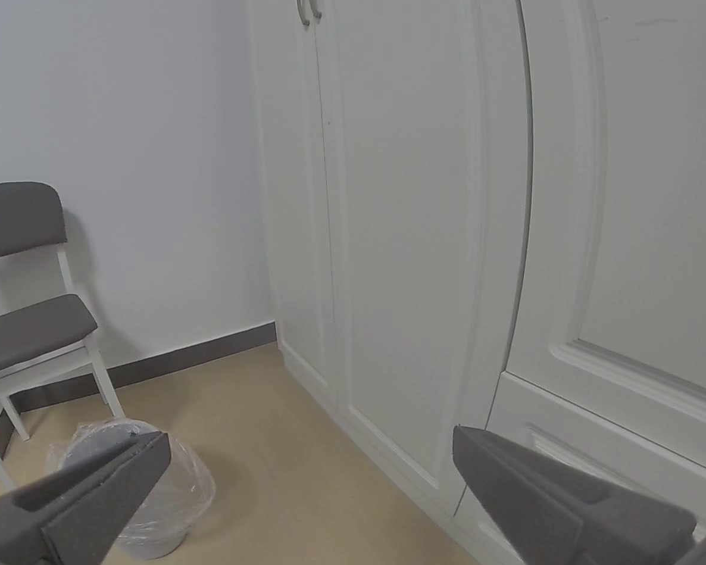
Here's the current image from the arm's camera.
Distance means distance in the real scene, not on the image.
Q: Please determine how far apart the spot at (209, 73) and the spot at (486, 79) are.
A: 39.8 inches
Q: Please determine how far apart the spot at (190, 318) and the spot at (372, 147) are.
A: 38.0 inches
Q: Please determine how far apart the spot at (459, 75) and the spot at (262, 391) are.
A: 40.6 inches
Q: Between the spot at (209, 73) and the spot at (486, 79), which is further from where the shot was taken?
A: the spot at (209, 73)
Q: Is the spot at (459, 75) more in the foreground than the spot at (262, 391)? Write 1 for yes and 0 for no.
A: 1
Q: Hey, which is nearer the camera, the spot at (190, 318) or the spot at (529, 261)?
A: the spot at (529, 261)
Q: depth from camera for the spot at (372, 147)
A: 18.5 inches
